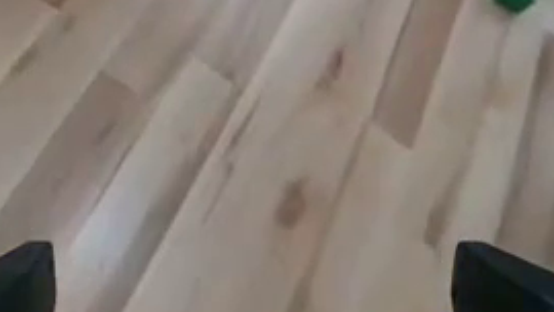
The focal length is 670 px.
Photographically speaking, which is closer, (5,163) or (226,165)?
(5,163)

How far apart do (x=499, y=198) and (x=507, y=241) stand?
35 millimetres

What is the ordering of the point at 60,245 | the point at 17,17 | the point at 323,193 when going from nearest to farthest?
the point at 60,245 < the point at 17,17 < the point at 323,193

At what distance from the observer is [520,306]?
0.091 meters

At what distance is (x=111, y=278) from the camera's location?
369 mm

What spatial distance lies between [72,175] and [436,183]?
271 mm

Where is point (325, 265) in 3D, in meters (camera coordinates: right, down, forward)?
(0.030, 0.071, 0.439)

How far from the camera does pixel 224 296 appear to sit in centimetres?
39.8

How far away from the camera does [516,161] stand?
0.562 m

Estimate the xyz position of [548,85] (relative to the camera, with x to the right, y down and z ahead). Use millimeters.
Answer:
(238, -63, 619)

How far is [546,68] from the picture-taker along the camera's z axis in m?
0.627

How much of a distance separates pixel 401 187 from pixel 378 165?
23mm

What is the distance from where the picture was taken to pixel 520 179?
0.556m

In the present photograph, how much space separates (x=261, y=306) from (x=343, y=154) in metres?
0.131

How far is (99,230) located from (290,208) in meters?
0.130

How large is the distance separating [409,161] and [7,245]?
11.62 inches

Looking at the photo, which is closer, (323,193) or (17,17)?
(17,17)

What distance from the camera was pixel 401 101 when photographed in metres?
0.527

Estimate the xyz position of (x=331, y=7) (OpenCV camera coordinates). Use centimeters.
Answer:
(4.1, -11.7, 53.1)

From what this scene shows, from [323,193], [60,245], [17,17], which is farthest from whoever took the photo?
[323,193]

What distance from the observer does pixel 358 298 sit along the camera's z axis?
0.442 m

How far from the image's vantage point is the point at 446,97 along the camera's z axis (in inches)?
21.75
